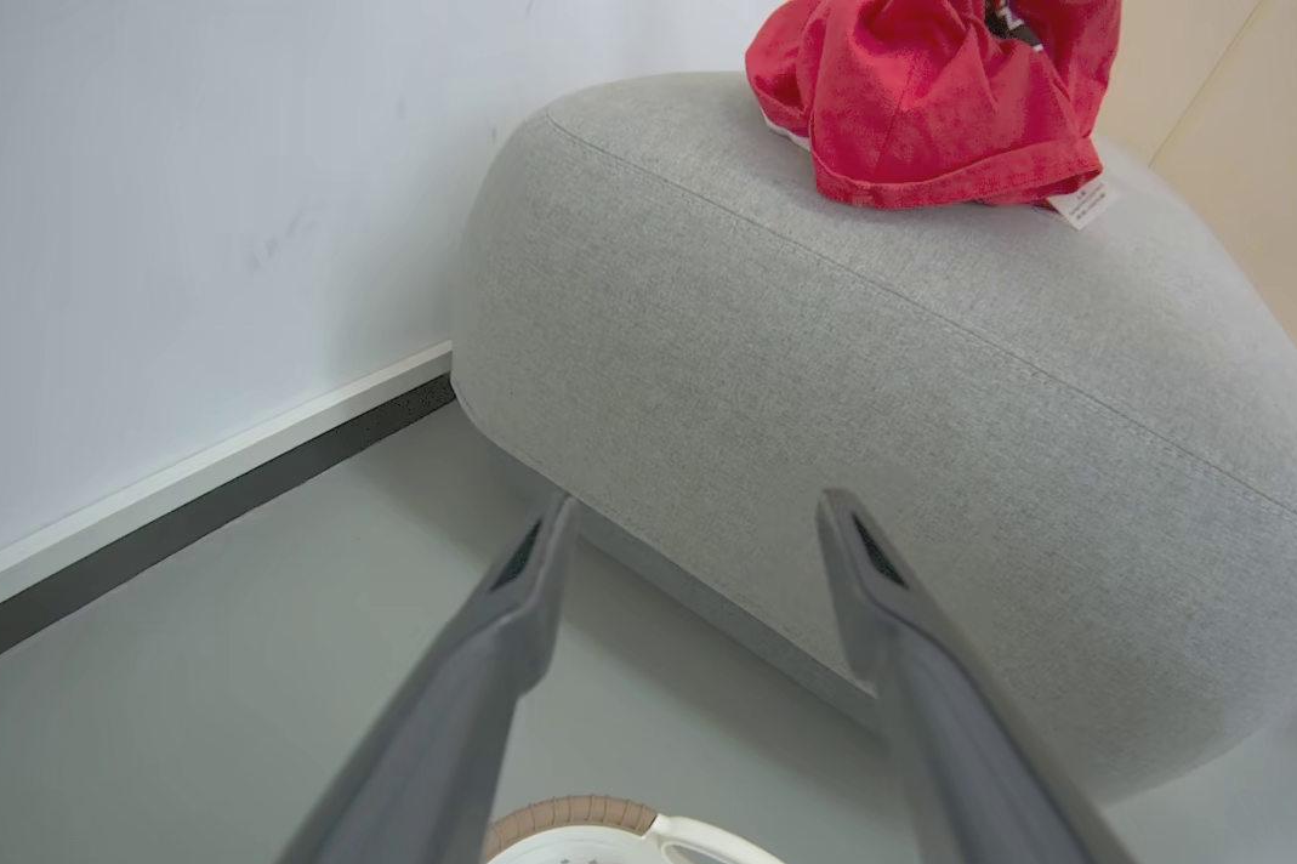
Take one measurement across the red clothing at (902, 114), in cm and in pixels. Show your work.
Actual size ≈ 17.0 cm
Edge pixels: (762, 114), (1097, 114)
Size in pixels = 1097 - 762 = 335 px
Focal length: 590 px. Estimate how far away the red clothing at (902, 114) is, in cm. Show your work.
Distance from the camera = focal length * actual size / size in pixels = 590 * 17.0 / 335 = 29.9 cm
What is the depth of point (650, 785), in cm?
39.1
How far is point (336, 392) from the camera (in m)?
0.48
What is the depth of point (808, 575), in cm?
34.5
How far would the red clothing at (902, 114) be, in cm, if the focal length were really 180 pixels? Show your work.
Distance from the camera = focal length * actual size / size in pixels = 180 * 17.0 / 335 = 9.1 cm
